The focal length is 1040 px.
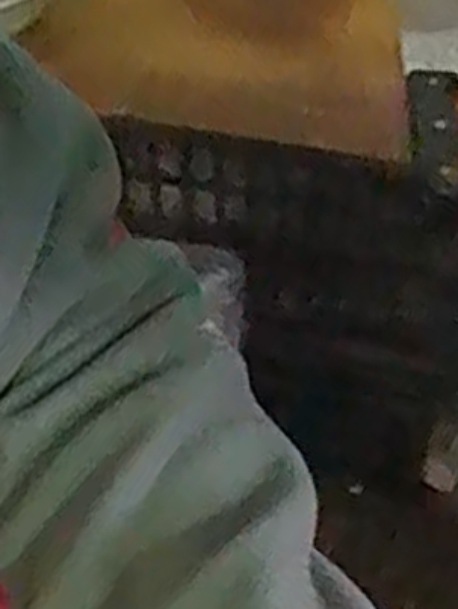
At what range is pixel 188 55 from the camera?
0.695 meters

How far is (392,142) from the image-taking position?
612 mm

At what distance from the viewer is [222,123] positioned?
672mm

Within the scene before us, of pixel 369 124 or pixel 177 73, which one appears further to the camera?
pixel 177 73

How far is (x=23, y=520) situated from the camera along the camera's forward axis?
13.31 inches

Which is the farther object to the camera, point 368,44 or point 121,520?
point 368,44

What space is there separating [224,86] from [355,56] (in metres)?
0.085

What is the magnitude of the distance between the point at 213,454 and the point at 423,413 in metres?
0.593

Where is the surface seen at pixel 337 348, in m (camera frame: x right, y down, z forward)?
(0.093, 0.037, 0.880)

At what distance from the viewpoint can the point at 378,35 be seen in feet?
2.202

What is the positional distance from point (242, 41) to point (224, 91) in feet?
0.128

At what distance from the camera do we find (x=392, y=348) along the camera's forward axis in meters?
0.855

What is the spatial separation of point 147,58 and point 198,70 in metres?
0.042

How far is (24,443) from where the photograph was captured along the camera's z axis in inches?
13.36

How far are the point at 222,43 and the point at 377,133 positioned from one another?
131mm

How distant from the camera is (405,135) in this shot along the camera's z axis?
621 mm

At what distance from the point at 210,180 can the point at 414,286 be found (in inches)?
7.38

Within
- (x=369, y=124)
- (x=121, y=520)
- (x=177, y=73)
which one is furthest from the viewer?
(x=177, y=73)

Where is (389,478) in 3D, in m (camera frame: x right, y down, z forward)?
(0.150, 0.162, 0.954)

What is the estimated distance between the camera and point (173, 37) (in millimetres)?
704

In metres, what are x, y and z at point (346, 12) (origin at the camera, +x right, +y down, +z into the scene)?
(0.078, -0.188, 0.695)

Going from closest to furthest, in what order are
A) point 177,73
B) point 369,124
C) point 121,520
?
point 121,520, point 369,124, point 177,73
